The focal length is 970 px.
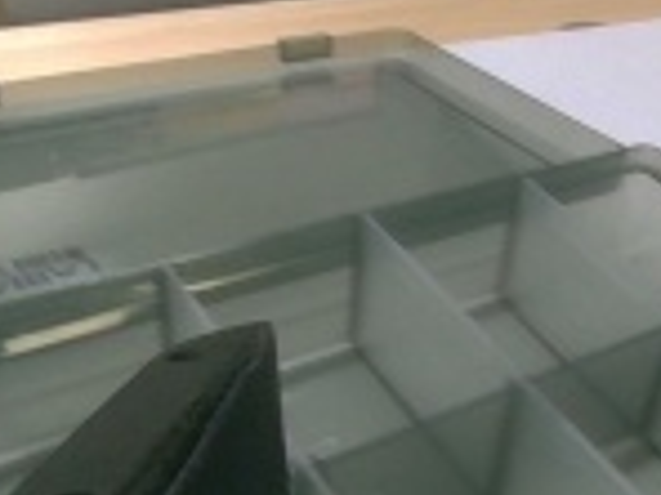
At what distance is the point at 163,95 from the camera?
1.168 feet

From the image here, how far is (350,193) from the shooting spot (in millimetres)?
316

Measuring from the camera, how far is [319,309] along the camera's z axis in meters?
0.24

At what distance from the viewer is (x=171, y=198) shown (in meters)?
0.31

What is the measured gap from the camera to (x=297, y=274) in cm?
22.8

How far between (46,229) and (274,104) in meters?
0.10

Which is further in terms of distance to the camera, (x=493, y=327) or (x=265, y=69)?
(x=265, y=69)

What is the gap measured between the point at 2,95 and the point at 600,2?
323mm

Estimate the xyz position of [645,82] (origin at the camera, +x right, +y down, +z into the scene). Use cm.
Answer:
(13.4, -7.1, 40.2)

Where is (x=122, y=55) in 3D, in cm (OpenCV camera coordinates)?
(-8.2, -7.8, 42.9)

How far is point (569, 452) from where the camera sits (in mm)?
180

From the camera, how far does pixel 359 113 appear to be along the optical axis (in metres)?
0.36

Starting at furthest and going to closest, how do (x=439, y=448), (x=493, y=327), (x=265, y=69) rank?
(x=265, y=69) > (x=493, y=327) > (x=439, y=448)

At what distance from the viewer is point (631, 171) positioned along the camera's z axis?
275mm

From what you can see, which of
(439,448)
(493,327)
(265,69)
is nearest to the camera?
(439,448)

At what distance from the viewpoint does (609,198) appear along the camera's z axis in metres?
0.28

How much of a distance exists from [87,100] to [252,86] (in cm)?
5.5

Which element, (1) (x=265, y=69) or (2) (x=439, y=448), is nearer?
(2) (x=439, y=448)

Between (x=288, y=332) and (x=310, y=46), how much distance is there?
0.514 ft

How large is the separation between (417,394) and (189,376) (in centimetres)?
15.0

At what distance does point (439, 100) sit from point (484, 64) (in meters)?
0.04

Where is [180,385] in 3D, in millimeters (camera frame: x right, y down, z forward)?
(-12, 12, 84)

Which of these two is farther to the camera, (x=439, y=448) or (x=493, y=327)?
(x=493, y=327)
